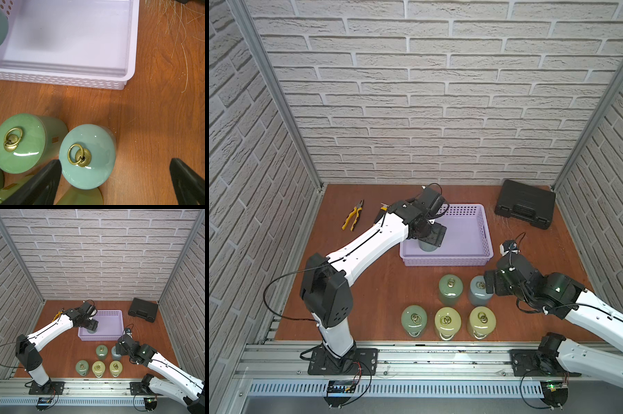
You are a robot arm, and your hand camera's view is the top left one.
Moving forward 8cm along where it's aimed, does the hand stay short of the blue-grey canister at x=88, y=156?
no
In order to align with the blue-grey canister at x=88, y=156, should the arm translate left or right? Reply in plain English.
Confirmed: left.
